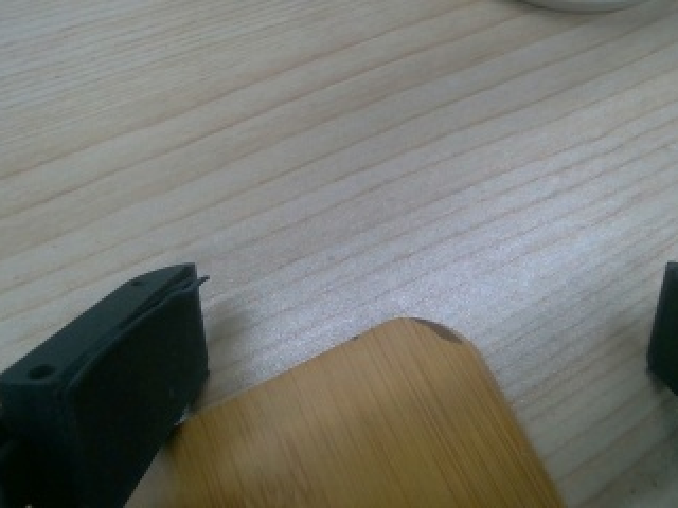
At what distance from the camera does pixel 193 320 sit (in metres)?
0.081

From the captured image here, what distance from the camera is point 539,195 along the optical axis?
109 millimetres

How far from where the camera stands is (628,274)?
100 mm

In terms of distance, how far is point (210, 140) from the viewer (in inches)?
4.79

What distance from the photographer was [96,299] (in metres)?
0.106

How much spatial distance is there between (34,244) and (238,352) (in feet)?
0.187

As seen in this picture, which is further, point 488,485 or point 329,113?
point 329,113

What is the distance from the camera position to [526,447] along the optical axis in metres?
0.079

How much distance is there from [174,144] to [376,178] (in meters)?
0.053

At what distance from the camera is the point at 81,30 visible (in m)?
0.140

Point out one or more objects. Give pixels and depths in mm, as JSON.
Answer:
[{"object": "bamboo mat", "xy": [371, 422], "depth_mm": 83}]

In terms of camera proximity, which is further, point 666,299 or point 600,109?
point 600,109

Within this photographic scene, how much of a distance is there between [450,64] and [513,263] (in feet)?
0.198

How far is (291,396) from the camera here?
3.41 inches

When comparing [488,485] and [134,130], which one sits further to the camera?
[134,130]

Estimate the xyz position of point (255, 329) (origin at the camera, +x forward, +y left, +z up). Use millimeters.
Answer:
(102, 18, -16)

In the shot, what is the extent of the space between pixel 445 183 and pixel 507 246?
0.071 ft

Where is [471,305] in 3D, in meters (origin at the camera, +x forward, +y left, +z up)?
(0.100, -0.030, -0.012)
